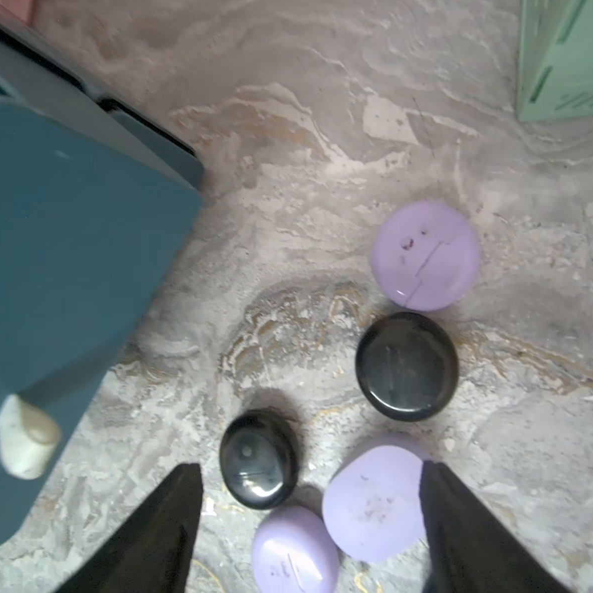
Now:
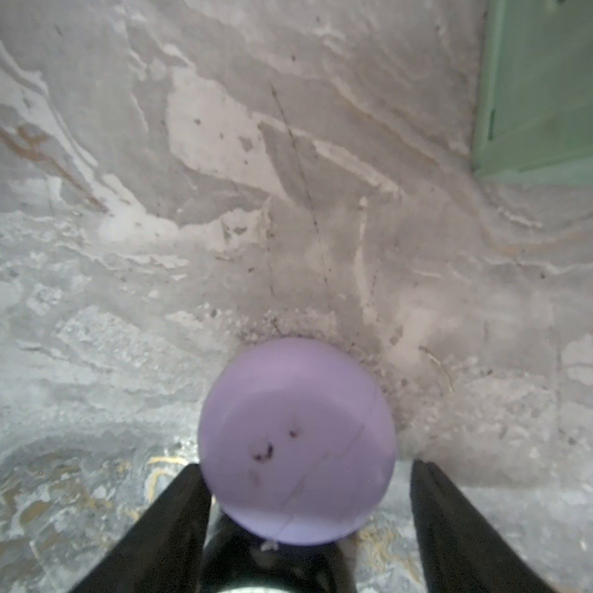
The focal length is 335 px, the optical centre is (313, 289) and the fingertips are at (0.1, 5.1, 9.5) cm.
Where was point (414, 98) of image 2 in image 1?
[483, 91]
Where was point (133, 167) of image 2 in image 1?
[345, 139]
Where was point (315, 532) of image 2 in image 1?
[432, 297]
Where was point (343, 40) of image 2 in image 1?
[447, 73]
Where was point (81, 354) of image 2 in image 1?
[306, 232]
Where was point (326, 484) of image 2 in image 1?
[440, 261]
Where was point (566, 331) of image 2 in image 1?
[586, 196]
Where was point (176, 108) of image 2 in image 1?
[367, 112]
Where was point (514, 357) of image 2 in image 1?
[554, 214]
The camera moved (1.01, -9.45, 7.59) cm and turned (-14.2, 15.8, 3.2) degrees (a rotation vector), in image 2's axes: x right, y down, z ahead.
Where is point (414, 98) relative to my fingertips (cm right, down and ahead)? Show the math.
In image 1: (483, 91)
Lens distortion: small, but non-square pixels can throw off triangulation
Estimated depth ≈ 8.0 cm
Right of the camera ≈ 2.4 cm
Down from the camera ≈ -4.3 cm
Offset = (right, down, depth) − fingertips = (2.4, -4.3, 8.0) − (0.1, 5.1, 9.5) = (2.3, -9.4, -1.5) cm
Would closing now pinch that exact spot? no
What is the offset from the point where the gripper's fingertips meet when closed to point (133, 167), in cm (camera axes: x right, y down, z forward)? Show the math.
In image 1: (345, 139)
Lens distortion: small, but non-square pixels can throw off triangulation
Estimated depth ≈ 8.8 cm
Right of the camera ≈ -4.7 cm
Down from the camera ≈ -3.0 cm
Offset = (right, down, depth) − fingertips = (-4.7, -3.0, 8.8) − (0.1, 5.1, 9.5) = (-4.8, -8.1, -0.7) cm
Would closing now pinch that exact spot? no
